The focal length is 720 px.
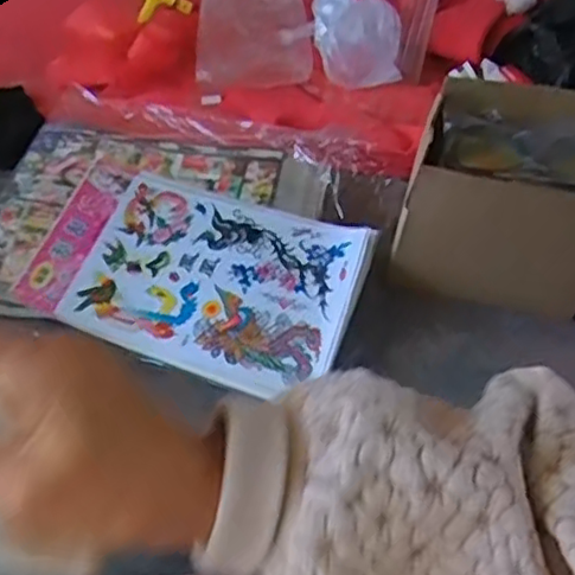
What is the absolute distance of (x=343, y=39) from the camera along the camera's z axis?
847 millimetres

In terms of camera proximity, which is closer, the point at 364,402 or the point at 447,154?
the point at 364,402

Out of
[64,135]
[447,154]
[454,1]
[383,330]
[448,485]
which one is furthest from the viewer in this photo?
[454,1]

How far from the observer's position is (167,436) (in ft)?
0.88

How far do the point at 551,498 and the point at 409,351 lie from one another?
42.0 centimetres

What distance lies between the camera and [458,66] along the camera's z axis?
0.81 meters

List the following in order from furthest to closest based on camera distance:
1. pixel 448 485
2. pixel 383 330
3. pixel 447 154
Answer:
pixel 383 330
pixel 447 154
pixel 448 485

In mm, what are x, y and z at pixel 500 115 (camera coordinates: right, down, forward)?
(181, -145, 610)

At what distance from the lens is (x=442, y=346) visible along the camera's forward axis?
27.44 inches

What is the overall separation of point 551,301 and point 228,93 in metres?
0.42

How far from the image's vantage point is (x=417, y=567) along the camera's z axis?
0.894 feet

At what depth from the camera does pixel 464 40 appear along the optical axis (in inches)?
32.39

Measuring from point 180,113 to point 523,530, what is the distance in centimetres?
63.6

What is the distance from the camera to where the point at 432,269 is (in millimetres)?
668

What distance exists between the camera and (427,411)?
12.83 inches

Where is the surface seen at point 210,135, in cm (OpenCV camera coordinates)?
(-8.2, -16.1, 77.8)

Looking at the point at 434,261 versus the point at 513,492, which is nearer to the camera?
the point at 513,492

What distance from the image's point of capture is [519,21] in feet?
2.52

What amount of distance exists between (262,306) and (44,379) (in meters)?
0.40

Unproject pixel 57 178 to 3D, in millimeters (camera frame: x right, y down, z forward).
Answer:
(-225, -107, 721)

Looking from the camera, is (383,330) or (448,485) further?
(383,330)

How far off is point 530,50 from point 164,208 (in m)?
0.44

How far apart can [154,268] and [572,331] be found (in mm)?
401
